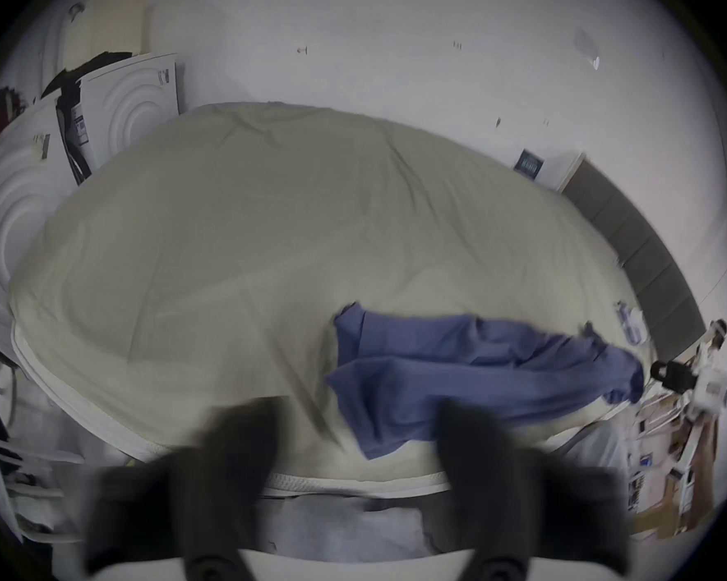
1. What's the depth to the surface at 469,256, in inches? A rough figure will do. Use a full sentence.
From the viewpoint of this photo, the surface at 469,256 is 15 in away.
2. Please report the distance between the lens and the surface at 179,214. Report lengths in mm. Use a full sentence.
The surface at 179,214 is at a depth of 268 mm.
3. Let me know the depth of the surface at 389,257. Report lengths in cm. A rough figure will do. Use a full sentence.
The surface at 389,257 appears at a camera distance of 31 cm.
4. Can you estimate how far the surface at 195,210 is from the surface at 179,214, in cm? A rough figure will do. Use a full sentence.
A straight line from the surface at 179,214 to the surface at 195,210 would be 3 cm long.
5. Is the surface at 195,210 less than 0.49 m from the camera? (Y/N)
Y.
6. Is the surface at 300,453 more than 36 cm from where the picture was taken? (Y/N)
N.
